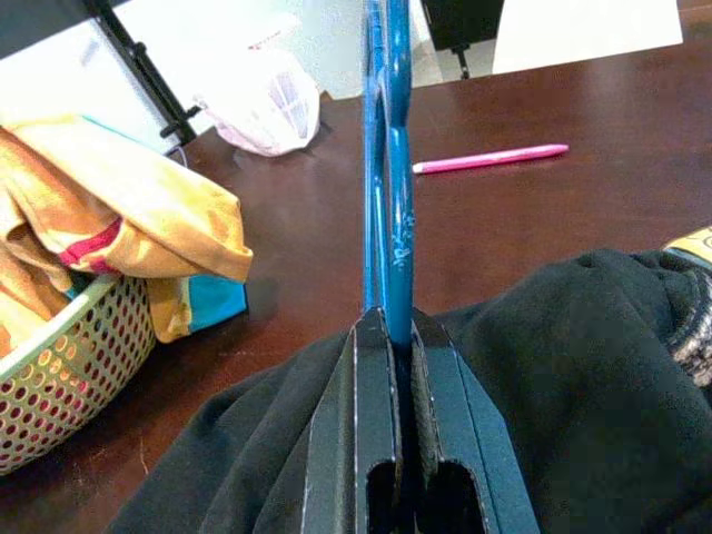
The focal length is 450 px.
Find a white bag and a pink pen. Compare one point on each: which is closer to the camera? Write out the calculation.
White bag: at (263, 111), depth ≈ 58.2 cm
Pink pen: at (520, 155), depth ≈ 39.3 cm
Depths: 39.3 < 58.2
Closer to the camera: pink pen
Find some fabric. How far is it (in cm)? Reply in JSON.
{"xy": [572, 350], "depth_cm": 13.5}
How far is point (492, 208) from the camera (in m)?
0.359
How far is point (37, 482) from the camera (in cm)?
31.1
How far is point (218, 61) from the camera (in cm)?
61.5
